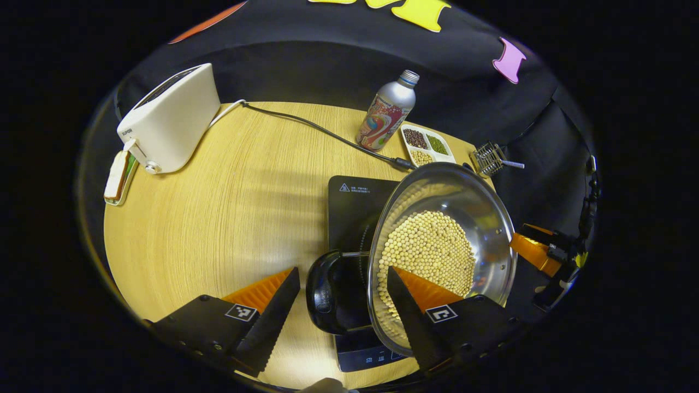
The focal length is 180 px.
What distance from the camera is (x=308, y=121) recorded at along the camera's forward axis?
30.8 centimetres

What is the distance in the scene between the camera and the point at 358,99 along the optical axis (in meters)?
0.358

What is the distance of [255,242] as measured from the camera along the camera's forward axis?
20.2 cm

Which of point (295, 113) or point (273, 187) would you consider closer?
point (273, 187)

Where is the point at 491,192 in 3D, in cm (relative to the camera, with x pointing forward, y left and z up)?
(19.7, -21.1, 1.1)

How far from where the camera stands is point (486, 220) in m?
0.214

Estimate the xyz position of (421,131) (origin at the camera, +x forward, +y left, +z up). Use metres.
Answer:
(0.402, -0.190, 0.202)

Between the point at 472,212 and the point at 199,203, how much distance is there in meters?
0.419

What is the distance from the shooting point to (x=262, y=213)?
0.222 m

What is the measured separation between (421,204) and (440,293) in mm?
146

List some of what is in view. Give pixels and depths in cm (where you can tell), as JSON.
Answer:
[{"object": "steel pot", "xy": [483, 215], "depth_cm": 21.5}, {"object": "black induction cooktop", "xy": [352, 210]}, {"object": "white toaster", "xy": [169, 117]}]

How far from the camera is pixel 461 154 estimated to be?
452mm

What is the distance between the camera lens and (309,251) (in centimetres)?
22.1

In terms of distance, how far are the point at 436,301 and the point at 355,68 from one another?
432mm

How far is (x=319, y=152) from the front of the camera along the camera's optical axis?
0.297 metres

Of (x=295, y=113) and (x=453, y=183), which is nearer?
(x=453, y=183)

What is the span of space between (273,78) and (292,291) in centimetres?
43.3

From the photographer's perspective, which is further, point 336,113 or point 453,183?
point 336,113
